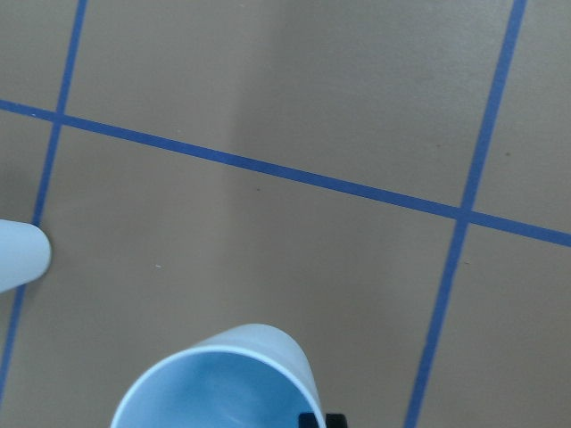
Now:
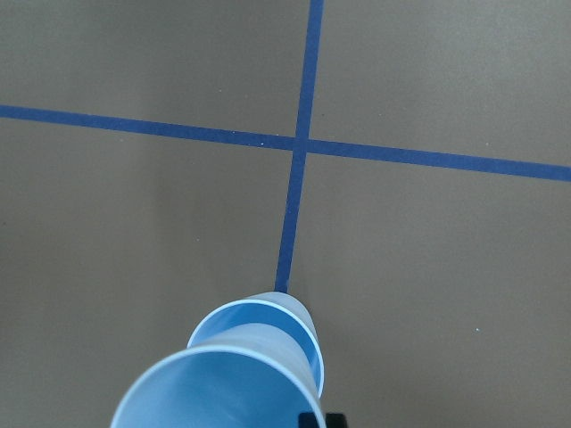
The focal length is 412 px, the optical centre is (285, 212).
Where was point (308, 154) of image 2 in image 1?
[64, 126]
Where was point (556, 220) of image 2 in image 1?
[216, 190]
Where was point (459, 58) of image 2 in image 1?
[167, 64]
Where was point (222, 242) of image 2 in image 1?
[1, 183]
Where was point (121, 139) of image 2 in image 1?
out of view
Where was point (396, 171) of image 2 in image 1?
[117, 143]
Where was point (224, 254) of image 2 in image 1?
[1, 192]
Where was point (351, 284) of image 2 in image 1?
[79, 222]
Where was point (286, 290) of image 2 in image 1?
[38, 222]
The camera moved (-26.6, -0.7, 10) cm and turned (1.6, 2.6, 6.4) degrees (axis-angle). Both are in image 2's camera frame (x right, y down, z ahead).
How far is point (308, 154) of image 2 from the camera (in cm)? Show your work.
Same point in image 1: (64, 126)
Lens distortion: small
With the camera's turn undone = (64, 126) rotated by (-1.6, -2.6, -6.4) degrees = (33, 163)
Disparity in x = 33 - 308 = -275 px
Pixels from centre = 33 - 285 = -252 px
Depth = (focal length × move right - pixels from centre × move ahead) / disparity = (412 × (-26.6) - (-252) × 10) / (-275) = (-10959.2 - (-2520)) / (-275) = -8439.2 / (-275) = 30.7 cm
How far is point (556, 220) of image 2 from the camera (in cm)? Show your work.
Same point in image 1: (216, 190)
Lens distortion: small
With the camera's turn undone = (216, 190) rotated by (-1.6, -2.6, -6.4) degrees = (195, 210)
Disparity in x = 195 - 556 = -361 px
Pixels from centre = 195 - 285 = -90 px
Depth = (focal length × move right - pixels from centre × move ahead) / disparity = (412 × (-26.6) - (-90) × 10) / (-361) = (-10959.2 - (-900)) / (-361) = -10059.2 / (-361) = 27.9 cm
